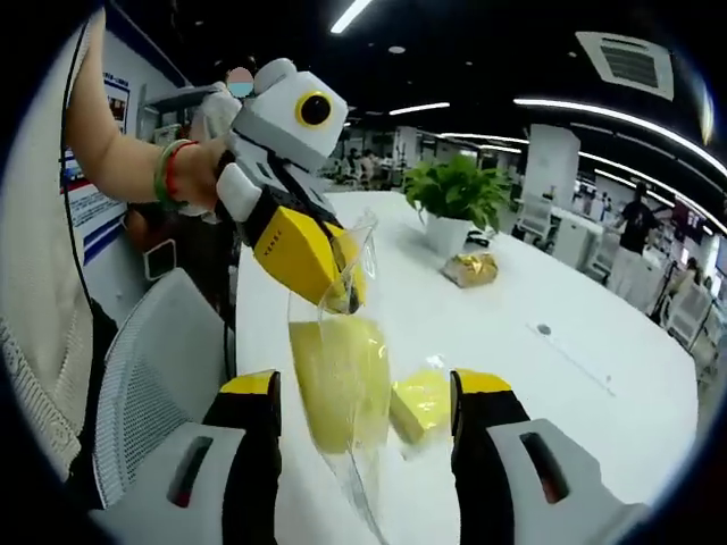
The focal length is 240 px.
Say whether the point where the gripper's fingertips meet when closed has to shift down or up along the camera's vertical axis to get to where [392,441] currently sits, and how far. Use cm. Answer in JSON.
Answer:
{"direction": "down", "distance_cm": 16.0}

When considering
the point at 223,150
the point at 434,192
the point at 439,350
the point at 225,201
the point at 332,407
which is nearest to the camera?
the point at 332,407

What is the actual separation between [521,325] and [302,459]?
1.626 feet

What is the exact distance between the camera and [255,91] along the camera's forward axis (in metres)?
0.128

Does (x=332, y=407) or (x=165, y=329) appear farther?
(x=165, y=329)

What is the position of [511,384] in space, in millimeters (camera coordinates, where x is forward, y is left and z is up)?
(309, -242, -192)

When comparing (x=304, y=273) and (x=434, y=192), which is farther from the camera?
(x=434, y=192)

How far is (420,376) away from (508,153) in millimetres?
5689

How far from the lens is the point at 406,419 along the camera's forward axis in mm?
252

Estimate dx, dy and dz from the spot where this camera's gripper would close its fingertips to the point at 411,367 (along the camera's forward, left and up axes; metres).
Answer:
(0.230, -0.063, -0.103)

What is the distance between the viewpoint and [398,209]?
136.9cm

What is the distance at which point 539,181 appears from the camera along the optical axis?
12.517ft

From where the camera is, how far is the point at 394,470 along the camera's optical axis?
0.203m

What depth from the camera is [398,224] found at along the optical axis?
108.6 centimetres

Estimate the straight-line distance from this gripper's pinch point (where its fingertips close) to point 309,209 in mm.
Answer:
98

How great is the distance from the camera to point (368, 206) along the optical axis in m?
1.407

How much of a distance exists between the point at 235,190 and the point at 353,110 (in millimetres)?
6117

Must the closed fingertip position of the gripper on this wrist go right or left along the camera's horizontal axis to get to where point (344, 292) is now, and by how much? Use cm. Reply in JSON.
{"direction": "left", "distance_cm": 1.9}

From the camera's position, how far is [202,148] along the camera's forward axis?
0.479 ft

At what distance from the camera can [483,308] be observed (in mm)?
509

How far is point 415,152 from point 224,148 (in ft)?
19.645

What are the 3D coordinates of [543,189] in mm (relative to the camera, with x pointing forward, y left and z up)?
(3775, -3705, 1657)

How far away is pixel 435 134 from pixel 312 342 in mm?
6187

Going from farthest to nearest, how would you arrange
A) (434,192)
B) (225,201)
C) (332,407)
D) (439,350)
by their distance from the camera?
(434,192), (439,350), (225,201), (332,407)

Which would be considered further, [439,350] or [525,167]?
[525,167]

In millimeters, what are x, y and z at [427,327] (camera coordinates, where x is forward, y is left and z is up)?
(448, -122, -115)

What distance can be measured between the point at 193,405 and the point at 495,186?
885 mm
